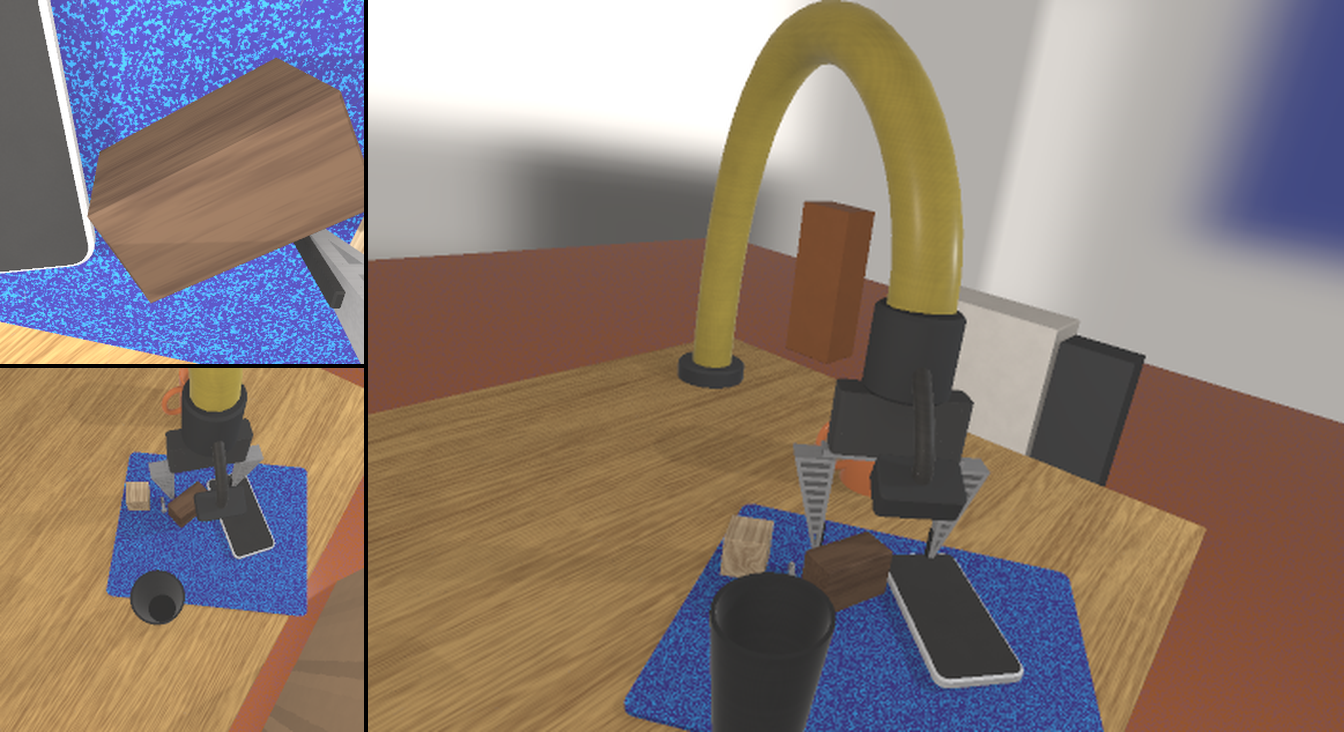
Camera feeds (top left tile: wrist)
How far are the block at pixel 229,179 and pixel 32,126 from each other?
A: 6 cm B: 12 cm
A
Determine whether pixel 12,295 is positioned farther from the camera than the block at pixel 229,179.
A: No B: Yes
B
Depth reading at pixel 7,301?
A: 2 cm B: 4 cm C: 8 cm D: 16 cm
D
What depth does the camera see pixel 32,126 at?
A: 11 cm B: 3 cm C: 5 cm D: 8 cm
A
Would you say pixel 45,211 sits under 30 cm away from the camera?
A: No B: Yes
B
